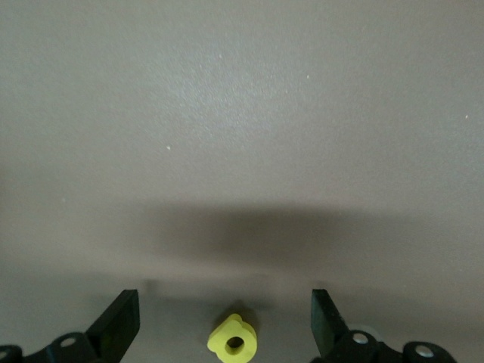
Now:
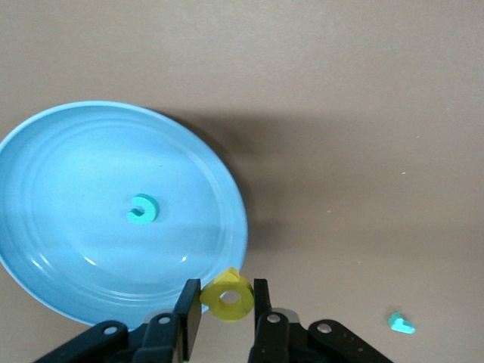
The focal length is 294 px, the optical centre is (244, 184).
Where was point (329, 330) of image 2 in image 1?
on the gripper
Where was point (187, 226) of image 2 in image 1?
out of view
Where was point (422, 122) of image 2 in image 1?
[186, 74]
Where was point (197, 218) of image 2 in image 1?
out of view
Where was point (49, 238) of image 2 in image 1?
out of view
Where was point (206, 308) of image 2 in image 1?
moved
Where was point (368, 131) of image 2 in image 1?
[111, 84]
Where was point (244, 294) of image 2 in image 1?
moved
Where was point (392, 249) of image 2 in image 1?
[170, 279]
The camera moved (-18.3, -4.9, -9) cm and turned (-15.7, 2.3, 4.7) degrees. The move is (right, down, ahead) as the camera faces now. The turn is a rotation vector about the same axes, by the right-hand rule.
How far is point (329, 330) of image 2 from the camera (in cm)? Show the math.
Match in image 1: it moves with the camera, so can't triangulate
Depth by eye ≈ 10.6 cm
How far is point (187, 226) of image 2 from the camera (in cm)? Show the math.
Match in image 1: out of view, so can't triangulate
Depth by eye ≈ 24.7 cm
